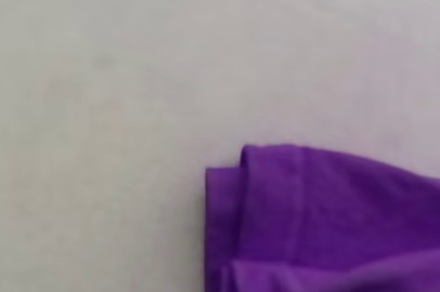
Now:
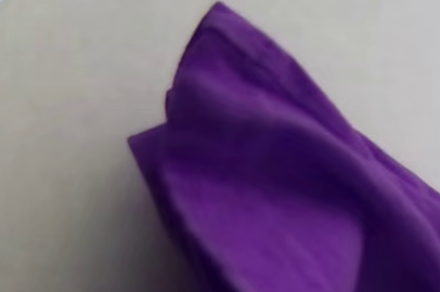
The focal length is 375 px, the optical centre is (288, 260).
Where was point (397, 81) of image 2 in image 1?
[184, 37]
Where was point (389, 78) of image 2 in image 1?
[168, 40]
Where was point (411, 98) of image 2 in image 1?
[213, 49]
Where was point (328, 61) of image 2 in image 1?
[66, 77]
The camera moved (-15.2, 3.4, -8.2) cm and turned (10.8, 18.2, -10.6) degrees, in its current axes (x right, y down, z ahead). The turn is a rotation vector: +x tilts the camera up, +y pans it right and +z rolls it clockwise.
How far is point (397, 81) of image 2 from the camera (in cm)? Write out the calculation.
Match in image 1: (184, 37)
Lens distortion: too large to triangulate
Depth ≈ 22.7 cm
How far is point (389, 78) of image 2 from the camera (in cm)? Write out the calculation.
Match in image 1: (168, 40)
Lens distortion: too large to triangulate
Depth ≈ 22.3 cm
